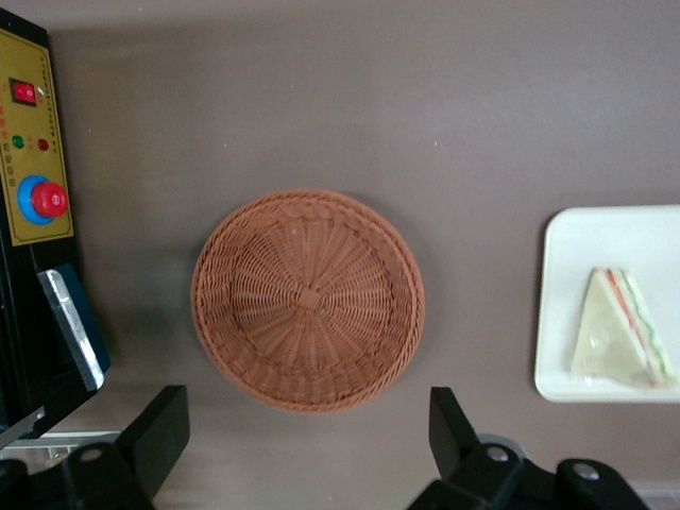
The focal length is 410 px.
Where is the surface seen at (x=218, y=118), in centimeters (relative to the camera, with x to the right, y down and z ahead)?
(-15.8, -18.0, 52.1)

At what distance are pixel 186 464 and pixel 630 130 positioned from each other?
0.774 meters

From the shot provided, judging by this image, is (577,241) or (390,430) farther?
(390,430)

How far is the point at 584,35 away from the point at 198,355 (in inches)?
25.33

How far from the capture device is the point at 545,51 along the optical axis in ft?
1.576

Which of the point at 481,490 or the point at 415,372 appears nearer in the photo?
the point at 481,490

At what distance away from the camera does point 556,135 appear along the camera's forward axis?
49.9 cm

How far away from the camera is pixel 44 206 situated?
1.548 feet

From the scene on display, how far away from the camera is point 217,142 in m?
0.528

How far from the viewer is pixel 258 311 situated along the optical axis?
1.840 feet

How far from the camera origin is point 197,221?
0.552 metres

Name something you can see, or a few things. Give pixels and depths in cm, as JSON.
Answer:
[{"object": "tray", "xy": [563, 308], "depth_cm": 54.2}]

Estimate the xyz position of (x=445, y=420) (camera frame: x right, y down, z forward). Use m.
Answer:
(0.031, 0.048, 0.122)

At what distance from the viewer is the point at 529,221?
20.63 inches

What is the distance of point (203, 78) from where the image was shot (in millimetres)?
512

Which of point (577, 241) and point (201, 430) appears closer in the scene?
point (577, 241)

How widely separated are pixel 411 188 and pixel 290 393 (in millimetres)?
315

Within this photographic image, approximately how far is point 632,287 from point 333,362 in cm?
40.4
